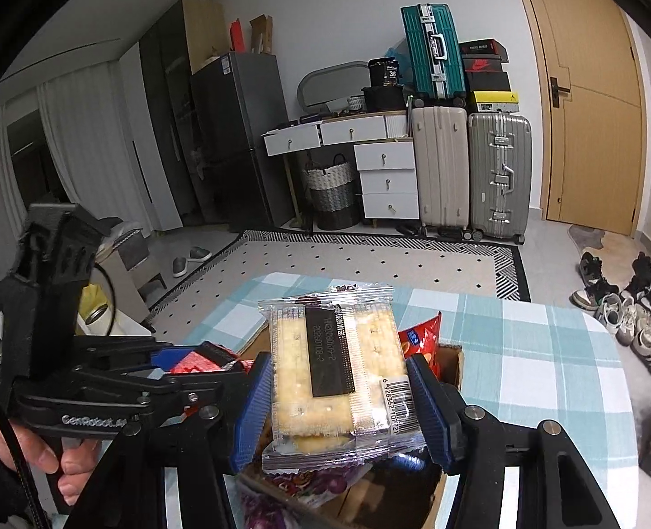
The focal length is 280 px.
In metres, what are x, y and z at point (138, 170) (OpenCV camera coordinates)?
(-2.033, -1.060, 2.384)

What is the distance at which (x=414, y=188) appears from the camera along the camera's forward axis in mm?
1481

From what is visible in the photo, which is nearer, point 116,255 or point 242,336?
point 242,336

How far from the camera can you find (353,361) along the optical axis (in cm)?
10.7

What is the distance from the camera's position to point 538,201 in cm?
151.0

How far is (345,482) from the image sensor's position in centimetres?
17.4

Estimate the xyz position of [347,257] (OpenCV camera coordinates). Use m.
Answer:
(0.122, -0.038, 1.514)

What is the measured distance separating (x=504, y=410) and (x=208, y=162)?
7.750ft

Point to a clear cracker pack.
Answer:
[337, 375]

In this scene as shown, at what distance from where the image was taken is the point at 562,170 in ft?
4.251

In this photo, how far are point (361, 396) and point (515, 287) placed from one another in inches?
48.52

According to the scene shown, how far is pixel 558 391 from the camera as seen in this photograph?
20.6 centimetres

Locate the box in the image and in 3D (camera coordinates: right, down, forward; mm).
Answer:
[450,367], at (102, 83, 199)

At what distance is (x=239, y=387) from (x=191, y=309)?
4.870ft

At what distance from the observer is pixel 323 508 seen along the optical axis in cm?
16.8

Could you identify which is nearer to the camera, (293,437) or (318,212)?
(293,437)

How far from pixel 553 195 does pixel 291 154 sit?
188.5cm

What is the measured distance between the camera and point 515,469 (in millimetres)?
156

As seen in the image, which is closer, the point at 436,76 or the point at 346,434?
the point at 346,434
